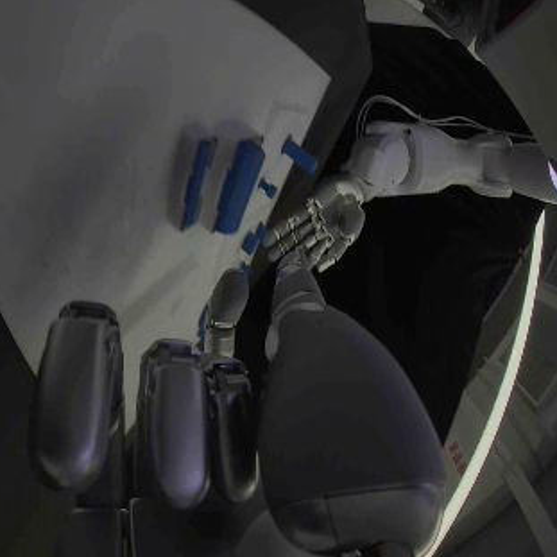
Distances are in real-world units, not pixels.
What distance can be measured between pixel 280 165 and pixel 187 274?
0.18 metres

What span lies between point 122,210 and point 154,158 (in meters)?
0.03

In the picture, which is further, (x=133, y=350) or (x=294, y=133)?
(x=294, y=133)

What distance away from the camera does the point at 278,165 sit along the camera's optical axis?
322mm

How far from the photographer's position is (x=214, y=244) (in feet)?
0.86

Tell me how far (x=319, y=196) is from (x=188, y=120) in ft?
1.02

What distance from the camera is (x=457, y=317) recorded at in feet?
3.19

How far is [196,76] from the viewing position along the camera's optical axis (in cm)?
10.9

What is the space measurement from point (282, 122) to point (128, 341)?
23.3 cm

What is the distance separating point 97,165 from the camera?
0.274ft

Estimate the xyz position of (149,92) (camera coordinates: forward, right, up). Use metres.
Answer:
(0.089, -0.055, 0.070)

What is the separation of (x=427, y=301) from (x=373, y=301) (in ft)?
0.89

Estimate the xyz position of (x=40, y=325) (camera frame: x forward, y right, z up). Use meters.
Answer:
(0.083, -0.119, -0.014)

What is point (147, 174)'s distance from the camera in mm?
117

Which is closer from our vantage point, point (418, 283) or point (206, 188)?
point (206, 188)

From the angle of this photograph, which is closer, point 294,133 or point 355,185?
point 294,133

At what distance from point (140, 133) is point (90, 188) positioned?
0.03 meters

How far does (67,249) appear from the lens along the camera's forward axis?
86 millimetres

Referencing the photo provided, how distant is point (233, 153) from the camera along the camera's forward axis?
193 mm

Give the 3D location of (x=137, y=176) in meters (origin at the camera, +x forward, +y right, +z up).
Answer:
(0.110, -0.072, 0.045)

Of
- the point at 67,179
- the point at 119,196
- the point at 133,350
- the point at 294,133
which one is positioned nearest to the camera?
the point at 67,179

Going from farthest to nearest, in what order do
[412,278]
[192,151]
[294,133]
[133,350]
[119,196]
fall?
[412,278] > [294,133] > [133,350] > [192,151] > [119,196]

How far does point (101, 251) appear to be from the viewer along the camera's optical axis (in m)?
0.11
